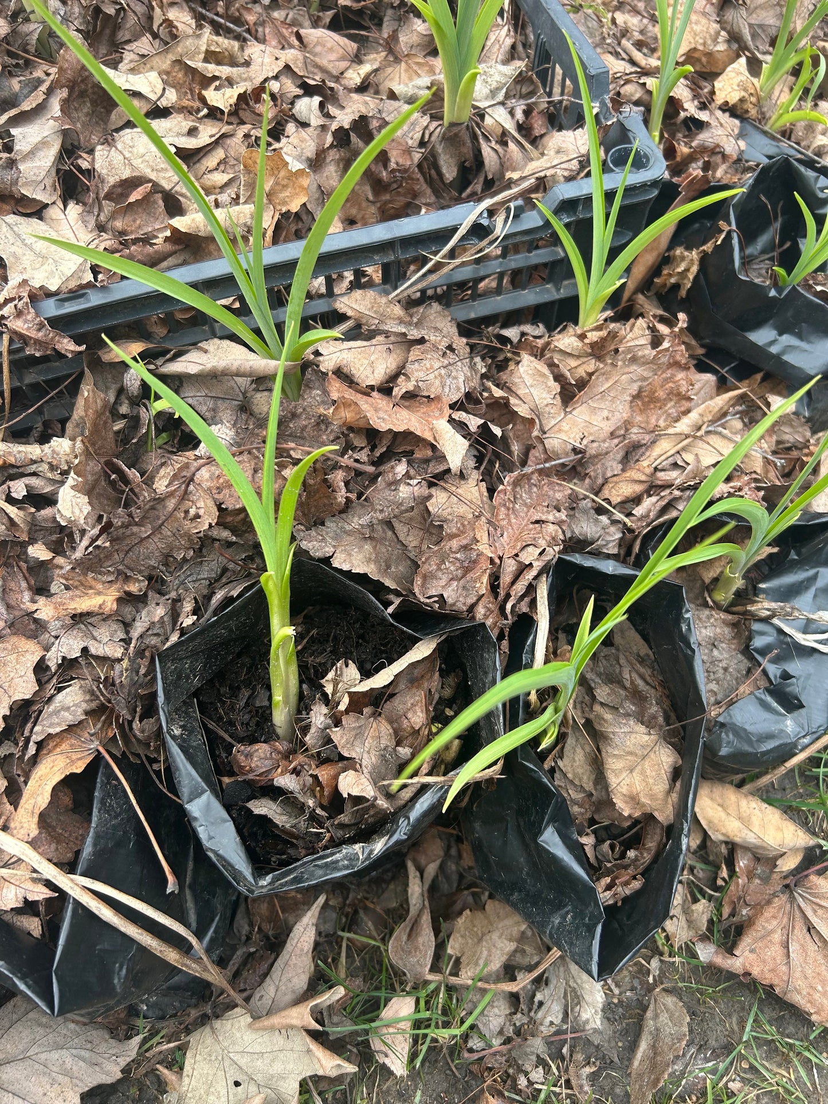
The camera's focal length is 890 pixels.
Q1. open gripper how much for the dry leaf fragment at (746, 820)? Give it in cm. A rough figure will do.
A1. 3

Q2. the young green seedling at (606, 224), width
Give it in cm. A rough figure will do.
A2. 11

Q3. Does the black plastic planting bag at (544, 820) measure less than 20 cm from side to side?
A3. Yes

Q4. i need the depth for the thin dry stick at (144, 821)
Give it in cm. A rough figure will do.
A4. 42

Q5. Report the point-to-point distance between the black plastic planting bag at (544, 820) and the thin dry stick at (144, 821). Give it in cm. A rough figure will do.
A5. 19

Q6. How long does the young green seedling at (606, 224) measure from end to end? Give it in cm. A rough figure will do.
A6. 16

